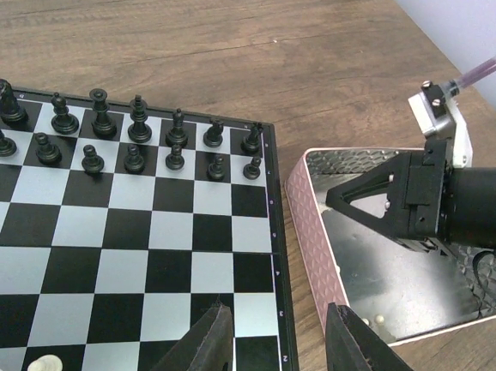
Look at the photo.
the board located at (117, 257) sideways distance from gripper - 12cm left
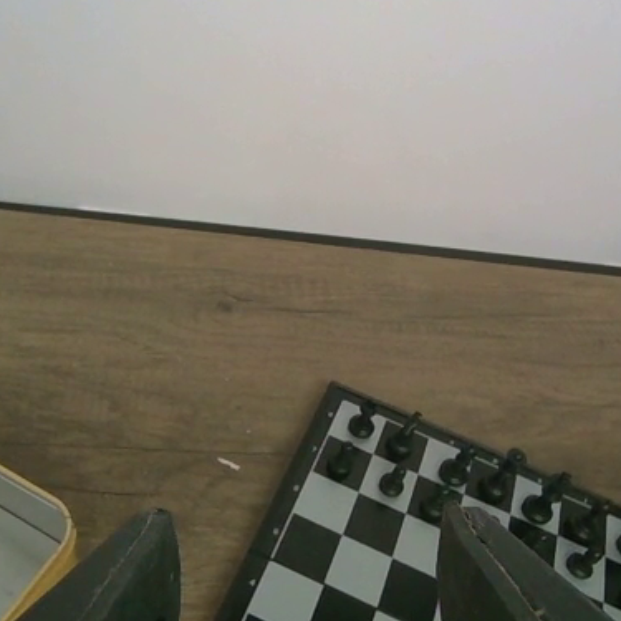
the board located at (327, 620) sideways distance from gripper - 1cm right
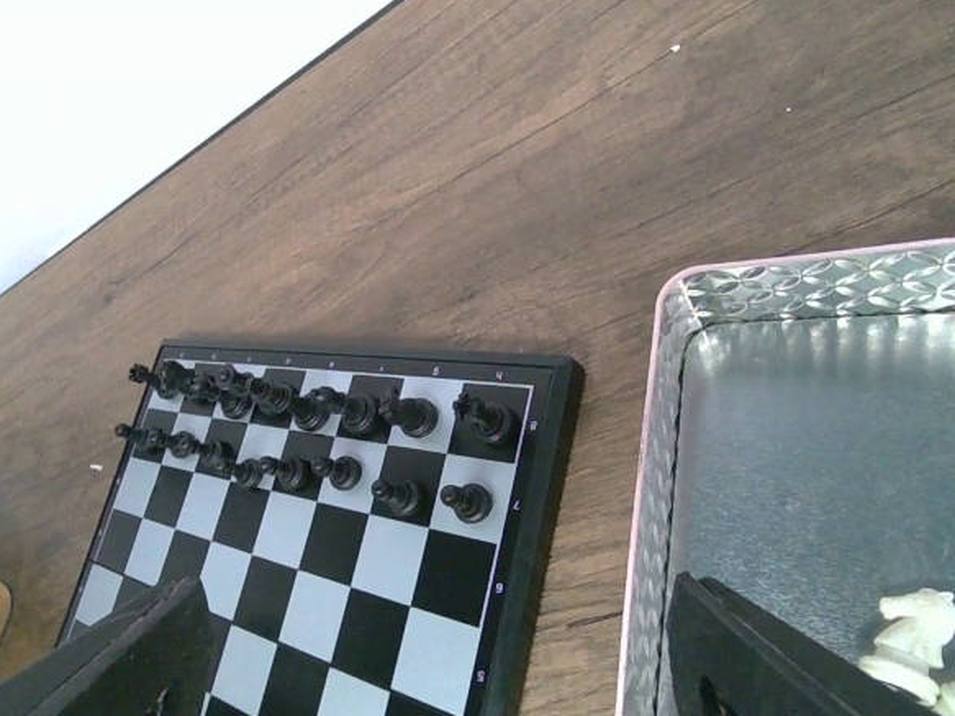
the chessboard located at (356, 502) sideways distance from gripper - 4cm left
